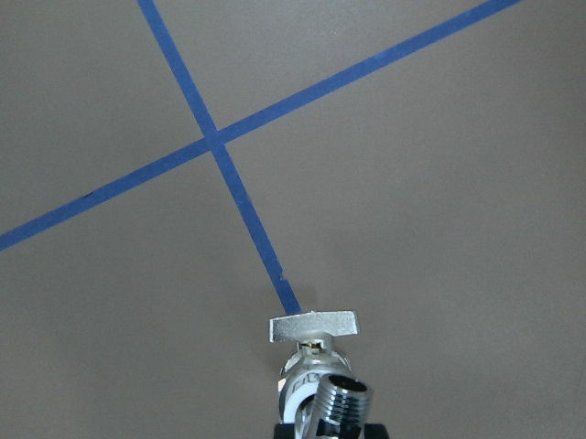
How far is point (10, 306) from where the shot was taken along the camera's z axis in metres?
0.284

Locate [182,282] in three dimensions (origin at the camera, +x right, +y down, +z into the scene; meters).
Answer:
(-0.073, 0.043, 0.281)

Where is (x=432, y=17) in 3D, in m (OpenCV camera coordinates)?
(0.095, -0.136, 0.286)

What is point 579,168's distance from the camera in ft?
0.906

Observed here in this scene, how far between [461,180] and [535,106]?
0.070 meters

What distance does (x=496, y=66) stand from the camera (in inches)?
11.12

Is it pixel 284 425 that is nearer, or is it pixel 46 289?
pixel 284 425

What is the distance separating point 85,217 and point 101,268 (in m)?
0.036

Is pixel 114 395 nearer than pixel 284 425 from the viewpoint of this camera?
No

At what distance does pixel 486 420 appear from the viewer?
26.8 cm

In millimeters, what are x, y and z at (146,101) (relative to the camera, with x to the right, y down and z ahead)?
(-100, -80, 289)

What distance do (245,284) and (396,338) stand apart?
0.340ft

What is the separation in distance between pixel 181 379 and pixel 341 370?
0.125m

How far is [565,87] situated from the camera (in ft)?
0.918

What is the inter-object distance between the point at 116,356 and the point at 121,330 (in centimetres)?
1.7

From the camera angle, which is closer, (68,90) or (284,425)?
(284,425)

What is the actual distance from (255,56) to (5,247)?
8.44 inches

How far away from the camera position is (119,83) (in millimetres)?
291

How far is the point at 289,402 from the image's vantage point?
185 mm

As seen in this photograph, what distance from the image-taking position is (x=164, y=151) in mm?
287

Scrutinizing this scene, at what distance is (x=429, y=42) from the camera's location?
0.935 ft
